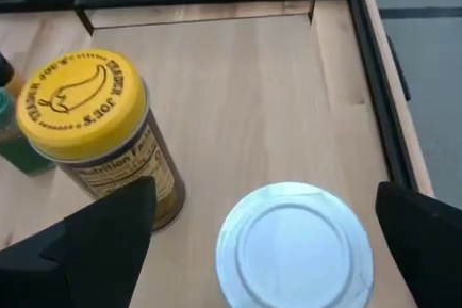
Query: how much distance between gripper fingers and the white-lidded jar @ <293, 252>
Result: Roughly 2.0 centimetres
